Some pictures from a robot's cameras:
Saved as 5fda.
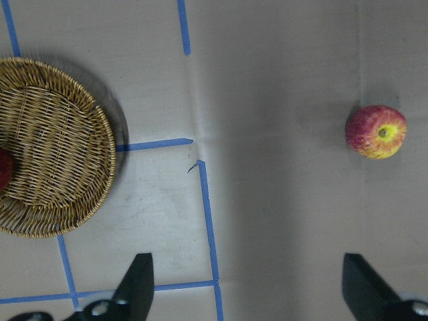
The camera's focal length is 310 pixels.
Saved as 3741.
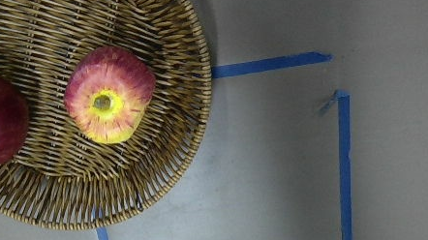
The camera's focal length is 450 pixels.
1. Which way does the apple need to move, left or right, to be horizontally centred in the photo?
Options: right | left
right
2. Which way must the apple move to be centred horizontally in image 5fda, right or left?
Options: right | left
left
